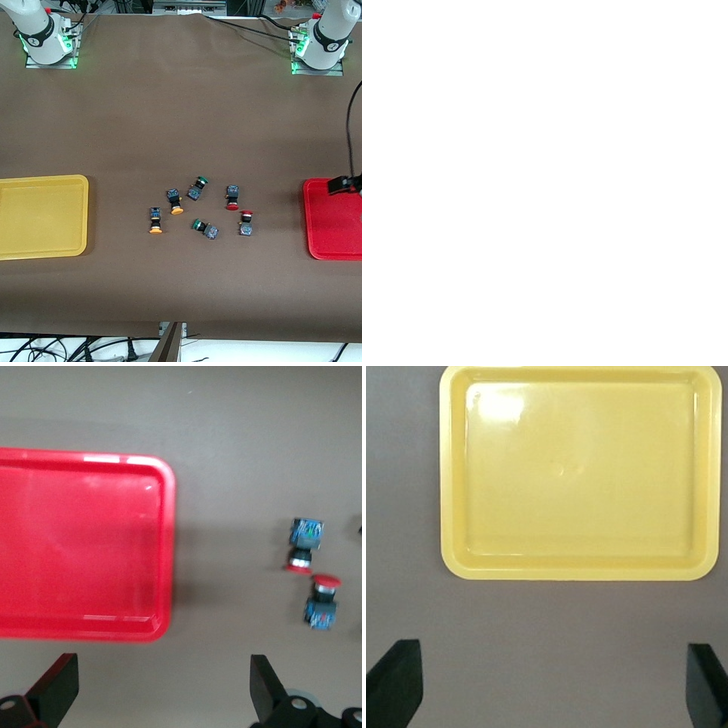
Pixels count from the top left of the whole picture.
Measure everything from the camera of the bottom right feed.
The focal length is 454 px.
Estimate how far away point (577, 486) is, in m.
0.566
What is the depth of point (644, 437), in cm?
56.3
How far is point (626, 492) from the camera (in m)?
0.567
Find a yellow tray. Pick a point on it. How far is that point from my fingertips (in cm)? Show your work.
Where the fingertips would meet: pixel (558, 652), depth: about 16.4 cm
Yellow tray: pixel (580, 469), depth: about 56.5 cm
Ahead = object depth - fingertip depth = 56.5 - 16.4 = 40.1 cm
Right of the fingertips: about 0.0 cm
Down from the fingertips: about -8.3 cm
Distance = sqrt(ahead^2 + right^2 + down^2) = sqrt(40.1^2 + 0.0^2 + (-8.3)^2) = 40.9 cm
